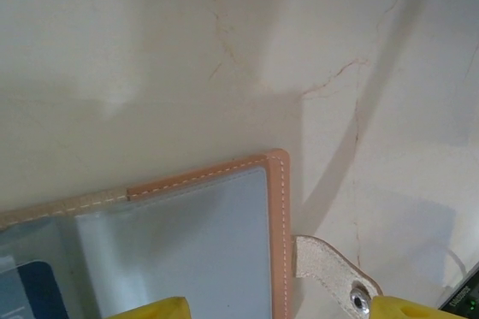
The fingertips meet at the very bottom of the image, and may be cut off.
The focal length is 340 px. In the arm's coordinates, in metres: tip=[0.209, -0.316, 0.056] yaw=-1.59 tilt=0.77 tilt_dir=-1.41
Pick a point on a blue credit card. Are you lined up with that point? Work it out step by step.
Blue credit card: pixel (43, 296)
Where the gripper would land if it went straight down: (206, 263)
Offset right in the image ≈ -0.048 m
Offset up in the image ≈ 0.015 m, after correcting for the viewing angle (in raw pixels, the point is below the landing spot)
Image right, in the arm's axes = (cos(yaw), sin(yaw)) = (cos(-1.59), sin(-1.59)) = (-0.019, -1.000)
Image up, in the arm's axes = (-sin(yaw), cos(yaw)) = (1.000, -0.019)
Move = offset right × image right + offset up × image up = -0.048 × (-0.019, -1.000) + 0.015 × (1.000, -0.019) = (0.016, 0.048) m
Goal = tip + move = (0.209, -0.316) + (0.016, 0.048) = (0.225, -0.268) m
Distance to move = √(0.016² + 0.048²) = 0.051 m
Lined up (within 0.02 m)? 0.051 ≥ 0.02, so no
